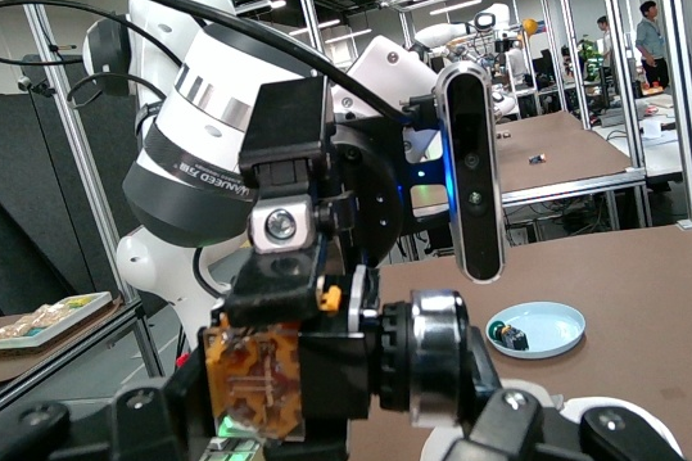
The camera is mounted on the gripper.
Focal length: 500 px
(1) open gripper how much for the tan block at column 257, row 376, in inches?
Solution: About 1.0 in.
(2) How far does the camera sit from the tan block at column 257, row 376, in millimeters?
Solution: Maybe 126 mm.
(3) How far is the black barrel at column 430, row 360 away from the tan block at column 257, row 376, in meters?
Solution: It's about 0.044 m.
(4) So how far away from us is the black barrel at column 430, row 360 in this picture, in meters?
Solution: I'd estimate 0.124 m.
